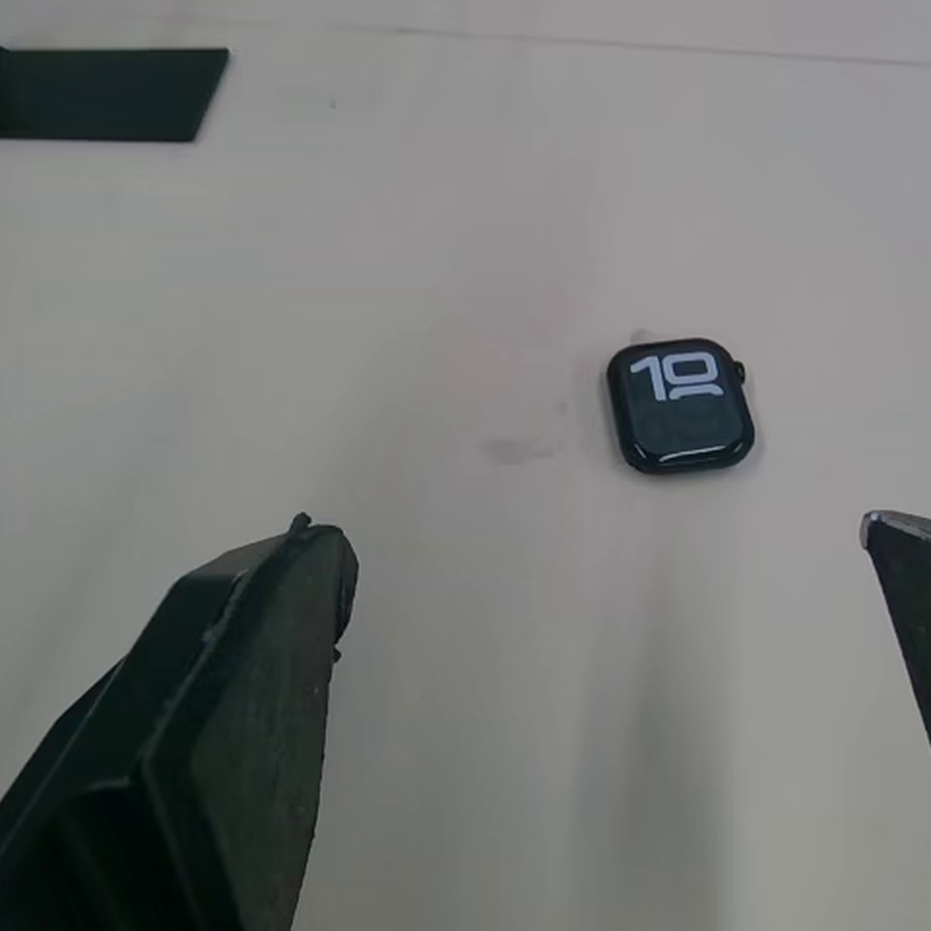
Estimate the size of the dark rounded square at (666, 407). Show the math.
True size ≈ 3.4 cm
Opposite edges: (614, 415), (743, 397)
Size in pixels = √((743 - 614)² + (415 - 397)²) = 130 px
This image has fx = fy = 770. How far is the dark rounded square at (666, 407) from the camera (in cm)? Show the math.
Depth = focal length × true size / size in pixels = 770 × 3.4 / 130 = 20.1 cm
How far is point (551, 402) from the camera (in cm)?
21.4
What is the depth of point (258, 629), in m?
0.069
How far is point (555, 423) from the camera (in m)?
0.210
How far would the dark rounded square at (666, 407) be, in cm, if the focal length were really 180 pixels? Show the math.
Depth = focal length × true size / size in pixels = 180 × 3.4 / 130 = 4.7 cm
